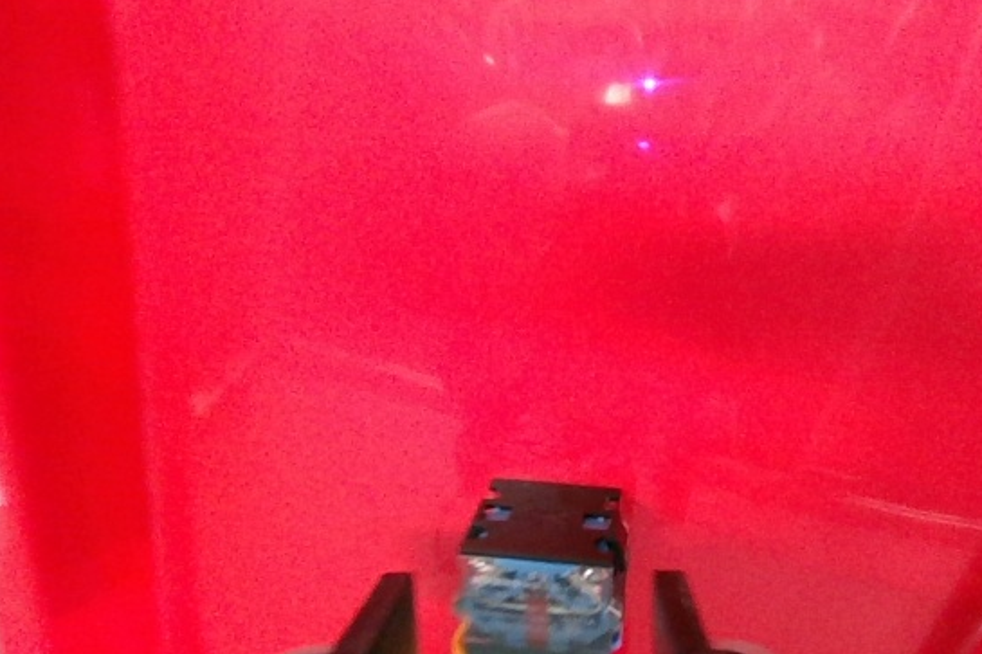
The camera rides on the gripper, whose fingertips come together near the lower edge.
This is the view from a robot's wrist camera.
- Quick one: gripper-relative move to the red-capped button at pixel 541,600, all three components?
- right: 0.3 cm, up: 2.0 cm and back: 2.5 cm
